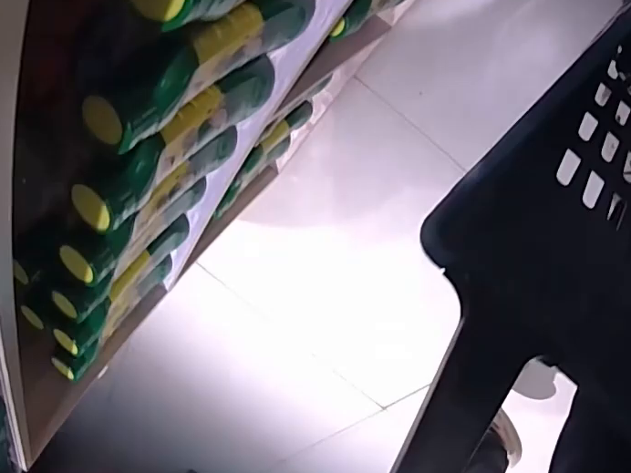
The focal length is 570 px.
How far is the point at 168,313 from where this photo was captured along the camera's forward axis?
6.642 feet

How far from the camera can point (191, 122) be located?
0.45 meters

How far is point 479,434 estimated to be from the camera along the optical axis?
0.31 metres

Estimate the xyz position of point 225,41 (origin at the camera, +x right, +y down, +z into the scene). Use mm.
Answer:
(-66, -140, 384)

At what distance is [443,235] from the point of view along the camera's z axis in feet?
1.16

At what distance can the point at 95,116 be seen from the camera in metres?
0.34

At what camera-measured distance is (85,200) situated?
404 mm

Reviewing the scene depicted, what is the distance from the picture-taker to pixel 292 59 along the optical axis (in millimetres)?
516

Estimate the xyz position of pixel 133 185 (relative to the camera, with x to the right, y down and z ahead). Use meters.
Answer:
(-0.136, -0.042, 0.409)

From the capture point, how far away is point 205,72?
379 mm

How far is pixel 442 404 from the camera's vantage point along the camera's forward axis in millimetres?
316
